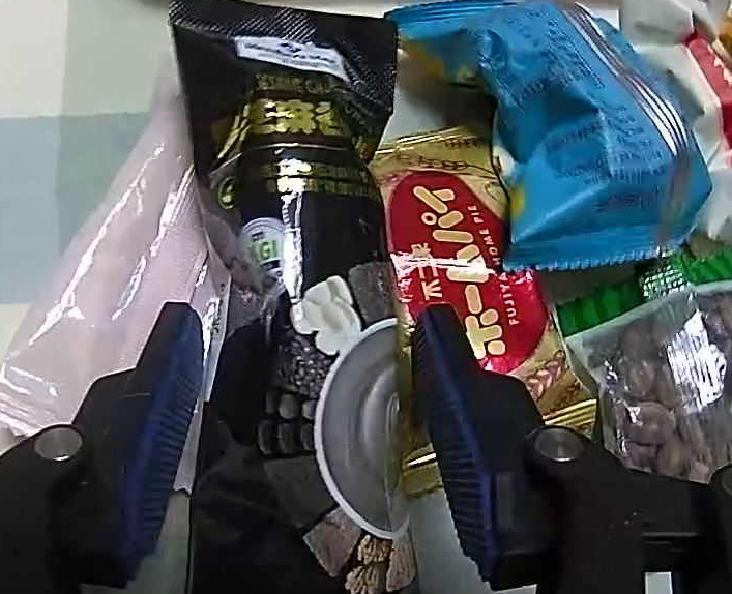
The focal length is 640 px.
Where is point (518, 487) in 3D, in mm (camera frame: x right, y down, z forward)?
(19, 24, 75)

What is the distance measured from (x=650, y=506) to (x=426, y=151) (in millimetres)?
114

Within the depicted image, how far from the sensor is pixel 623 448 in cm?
15.5

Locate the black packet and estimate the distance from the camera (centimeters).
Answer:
[296,326], 11.0 centimeters

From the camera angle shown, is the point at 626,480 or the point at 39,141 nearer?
the point at 626,480

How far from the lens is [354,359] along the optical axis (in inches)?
4.34

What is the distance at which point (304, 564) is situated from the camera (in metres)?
0.095

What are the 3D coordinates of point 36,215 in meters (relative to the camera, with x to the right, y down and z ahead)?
(-0.091, -0.020, 0.161)

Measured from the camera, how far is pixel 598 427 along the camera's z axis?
0.161 meters

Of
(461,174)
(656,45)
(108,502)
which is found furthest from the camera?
(656,45)

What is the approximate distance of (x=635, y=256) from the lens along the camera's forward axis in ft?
0.533

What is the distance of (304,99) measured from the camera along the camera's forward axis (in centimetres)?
13.1

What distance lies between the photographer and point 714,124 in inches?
7.74

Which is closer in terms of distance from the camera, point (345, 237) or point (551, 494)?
point (551, 494)

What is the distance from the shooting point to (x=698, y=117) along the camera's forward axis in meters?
0.195

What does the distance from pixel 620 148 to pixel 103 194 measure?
14.3cm

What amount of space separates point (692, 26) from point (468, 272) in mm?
162

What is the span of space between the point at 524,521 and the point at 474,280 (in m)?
0.085
